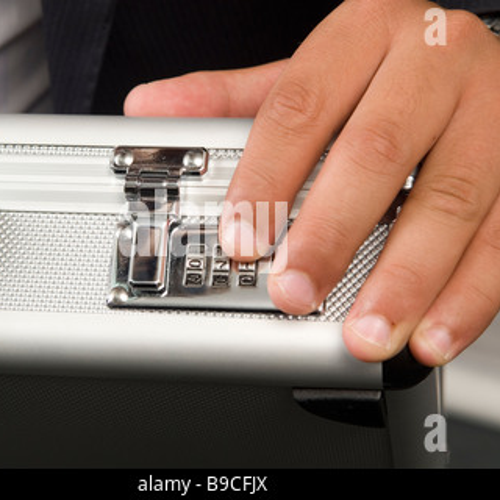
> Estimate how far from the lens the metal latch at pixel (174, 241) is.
30.1 cm.
